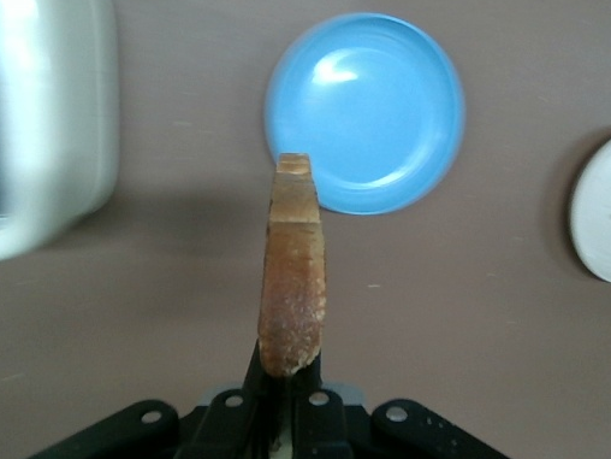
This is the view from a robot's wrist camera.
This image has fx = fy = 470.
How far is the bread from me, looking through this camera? Somewhere near 0.123 metres.
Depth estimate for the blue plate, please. About 0.475 metres from the camera.
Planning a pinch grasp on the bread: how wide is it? Looks like 0.016 metres.
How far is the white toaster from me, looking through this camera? Close to 0.274 metres.
